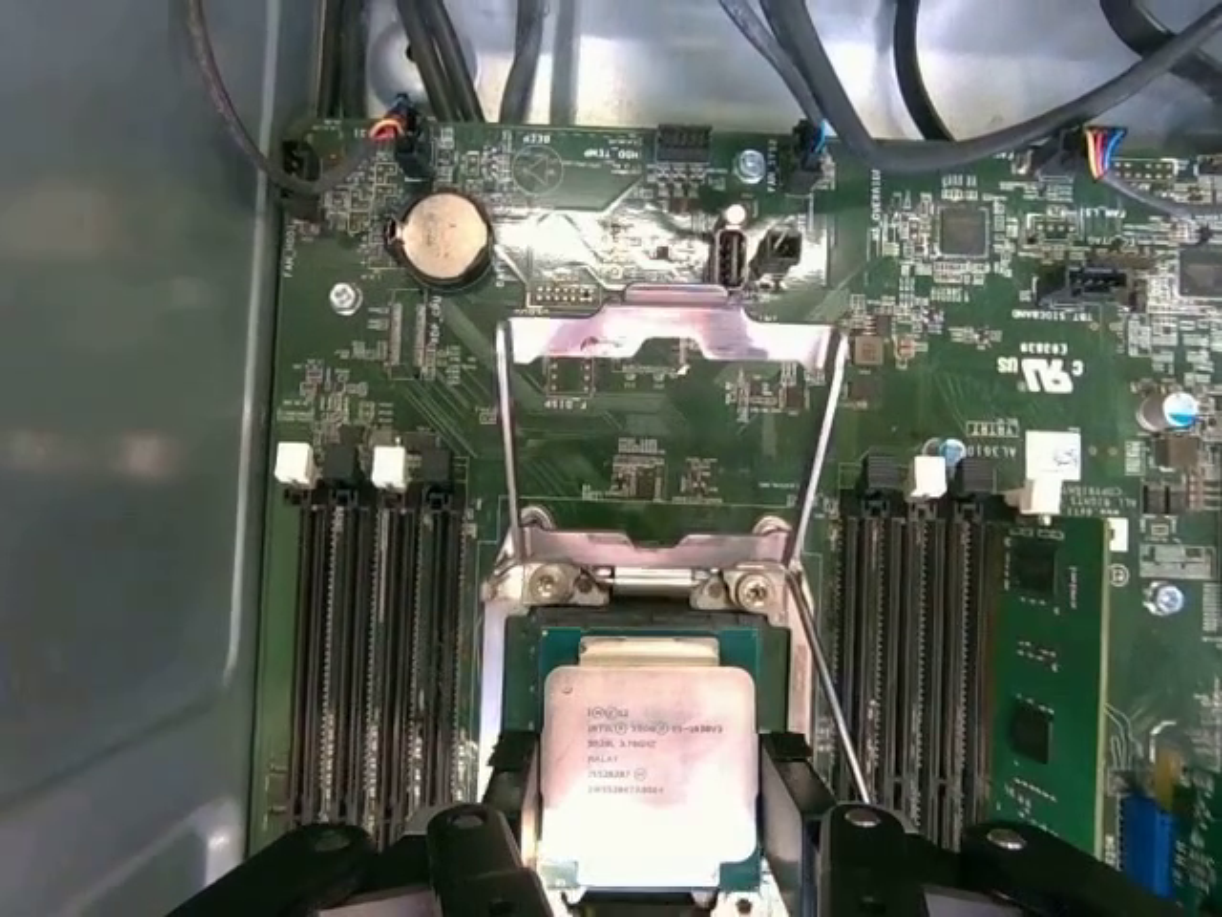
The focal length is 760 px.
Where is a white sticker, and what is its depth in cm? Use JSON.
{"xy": [1054, 449], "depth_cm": 17.8}
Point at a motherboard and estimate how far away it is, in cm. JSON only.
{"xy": [1012, 543], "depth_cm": 16.4}
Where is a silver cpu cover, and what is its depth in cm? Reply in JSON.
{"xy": [652, 746], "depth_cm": 15.4}
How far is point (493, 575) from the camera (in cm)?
17.4
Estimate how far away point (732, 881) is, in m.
0.152
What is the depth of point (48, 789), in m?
0.113
